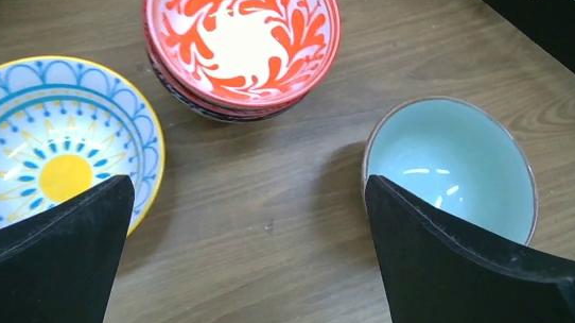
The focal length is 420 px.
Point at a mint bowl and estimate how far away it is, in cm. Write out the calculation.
Location: (451, 167)
Edge pixels: (372, 133), (535, 187)
Span in the image = √((535 - 372)² + (187 - 133)²) = 172 px
Real span ≈ 11.5 cm
Distance from the camera = focal length × real span / span in the image = 420 × 11.5 / 172 = 28.1 cm
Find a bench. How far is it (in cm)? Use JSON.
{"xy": [263, 300], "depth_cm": 28.1}
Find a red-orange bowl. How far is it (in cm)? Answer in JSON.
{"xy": [242, 18], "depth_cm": 28.7}
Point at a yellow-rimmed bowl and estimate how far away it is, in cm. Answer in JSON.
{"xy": [40, 151], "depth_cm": 26.1}
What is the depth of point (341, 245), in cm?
30.0
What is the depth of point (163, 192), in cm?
29.1
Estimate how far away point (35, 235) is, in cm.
9.2
